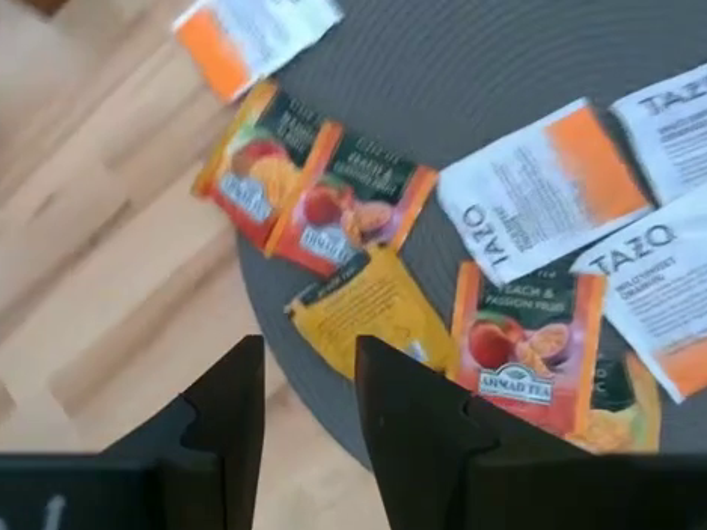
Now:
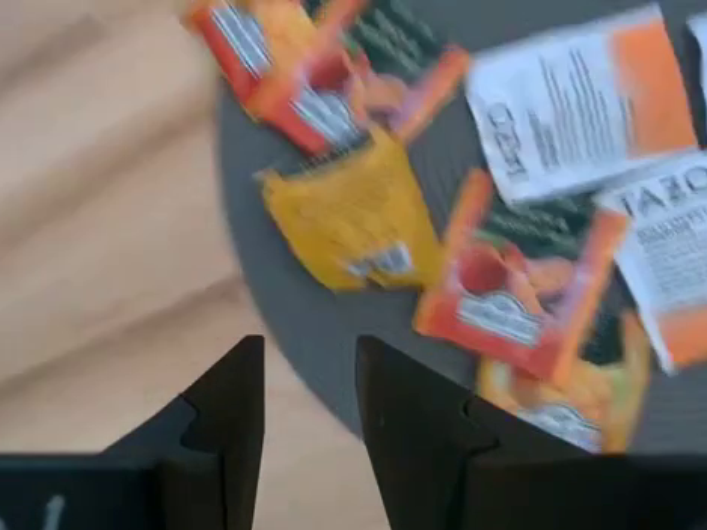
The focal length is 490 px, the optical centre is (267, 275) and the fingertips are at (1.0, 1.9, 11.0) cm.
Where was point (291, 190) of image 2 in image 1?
[312, 312]
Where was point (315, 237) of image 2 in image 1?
[341, 346]
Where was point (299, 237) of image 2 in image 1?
[328, 350]
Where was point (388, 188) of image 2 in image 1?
[392, 294]
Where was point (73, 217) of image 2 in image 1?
[139, 362]
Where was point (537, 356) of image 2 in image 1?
[556, 412]
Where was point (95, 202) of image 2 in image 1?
[155, 347]
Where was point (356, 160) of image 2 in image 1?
[360, 275]
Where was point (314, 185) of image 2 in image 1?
[328, 302]
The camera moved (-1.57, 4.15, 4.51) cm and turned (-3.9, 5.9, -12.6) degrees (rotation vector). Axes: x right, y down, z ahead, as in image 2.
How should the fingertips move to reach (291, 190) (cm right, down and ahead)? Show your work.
Same point in image 1: (312, 312)
Lens distortion: small
Corrected for the turn = (312, 312) rotated by (3.9, -5.9, 12.6) degrees = (256, 282)
Parallax in y = 282 − 190 = 92 px
Pixels from centre = 282 − 275 = 7 px
Depth = (focal length × move down − pixels from centre × move ahead) / parallax = (490 × 4.15 − 7 × 4.51) / 92 = (2033.5 − 31.57) / 92 = 2001.93 / 92 = 21.8 cm
Right of the camera = (x − centre x) × depth / focal length = (291 − 267) × 21.8 / 490 = 1.1 cm
Down from the camera = (y − centre y) × depth / focal length = (190 − 275) × 21.8 / 490 = -3.8 cm
Offset = (right, down, depth) − fingertips = (1.1, -3.8, 21.8) − (1.0, 1.9, 11.0) = (0.1, -5.7, 10.8) cm
Would the fingertips close on that exact spot? no
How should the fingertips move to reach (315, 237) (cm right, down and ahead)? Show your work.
Same point in image 1: (341, 346)
Lens distortion: small
Corrected for the turn = (341, 346) rotated by (3.9, -5.9, 12.6) degrees = (277, 321)
Parallax in y = 321 − 237 = 84 px
Pixels from centre = 321 − 275 = 46 px
Depth = (focal length × move down − pixels from centre × move ahead) / parallax = (490 × 4.15 − 46 × 4.51) / 84 = (2033.5 − 207.46) / 84 = 1826.04 / 84 = 21.7 cm
Right of the camera = (x − centre x) × depth / focal length = (315 − 267) × 21.7 / 490 = 2.1 cm
Down from the camera = (y − centre y) × depth / focal length = (237 − 275) × 21.7 / 490 = -1.7 cm
Offset = (right, down, depth) − fingertips = (2.1, -1.7, 21.7) − (1.0, 1.9, 11.0) = (1.1, -3.6, 10.7) cm
Would the fingertips close on that exact spot? no
